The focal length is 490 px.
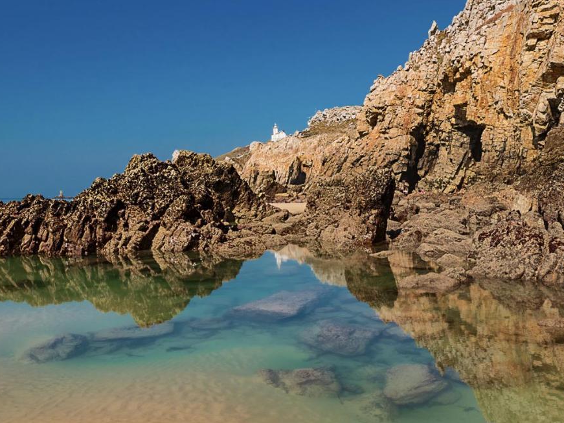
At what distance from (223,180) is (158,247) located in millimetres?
14829

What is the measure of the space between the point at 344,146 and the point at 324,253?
3145 centimetres

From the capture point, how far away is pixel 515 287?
1411 centimetres

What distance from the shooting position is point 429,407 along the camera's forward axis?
24.2 ft

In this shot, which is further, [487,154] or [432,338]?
[487,154]

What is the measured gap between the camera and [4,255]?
84.2ft

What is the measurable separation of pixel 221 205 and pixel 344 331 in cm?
2191

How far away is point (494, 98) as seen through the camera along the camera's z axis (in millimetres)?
34473

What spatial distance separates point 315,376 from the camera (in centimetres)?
876

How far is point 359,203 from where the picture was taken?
25249 millimetres

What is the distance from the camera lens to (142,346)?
11.0 metres

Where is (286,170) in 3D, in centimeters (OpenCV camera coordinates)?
(72, -599, 7154)

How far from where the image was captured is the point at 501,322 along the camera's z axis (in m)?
11.1

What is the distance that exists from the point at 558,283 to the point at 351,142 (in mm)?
38592

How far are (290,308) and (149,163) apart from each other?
1846cm

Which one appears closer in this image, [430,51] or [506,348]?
[506,348]

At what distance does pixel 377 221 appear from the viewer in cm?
2469

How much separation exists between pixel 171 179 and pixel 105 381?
68.4 feet

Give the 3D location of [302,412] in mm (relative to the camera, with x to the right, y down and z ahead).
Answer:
(308, 3031, 7359)

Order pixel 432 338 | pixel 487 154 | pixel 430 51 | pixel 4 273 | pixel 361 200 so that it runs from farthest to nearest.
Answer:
1. pixel 430 51
2. pixel 487 154
3. pixel 361 200
4. pixel 4 273
5. pixel 432 338

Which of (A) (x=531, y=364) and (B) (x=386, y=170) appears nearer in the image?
(A) (x=531, y=364)

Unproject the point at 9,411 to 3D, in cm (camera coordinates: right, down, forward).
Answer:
(-420, 308, 773)

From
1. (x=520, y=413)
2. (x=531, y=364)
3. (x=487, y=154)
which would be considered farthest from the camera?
(x=487, y=154)
